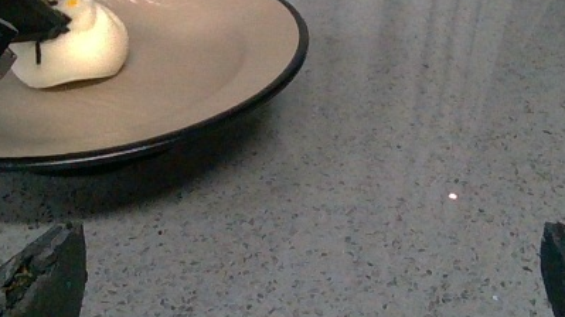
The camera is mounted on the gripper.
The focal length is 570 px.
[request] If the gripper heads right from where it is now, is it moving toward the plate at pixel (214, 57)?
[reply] no
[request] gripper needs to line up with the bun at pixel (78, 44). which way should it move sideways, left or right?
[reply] left
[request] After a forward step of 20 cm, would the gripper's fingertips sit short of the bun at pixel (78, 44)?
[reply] no
